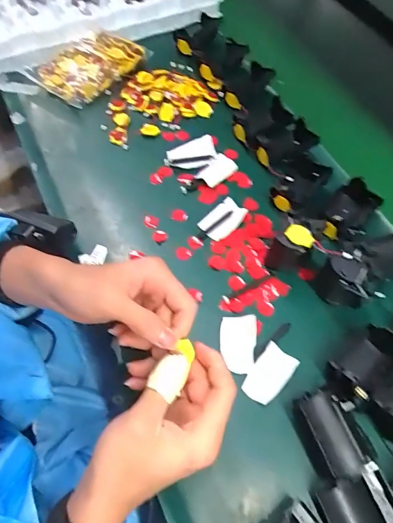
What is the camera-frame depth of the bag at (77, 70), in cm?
57.7
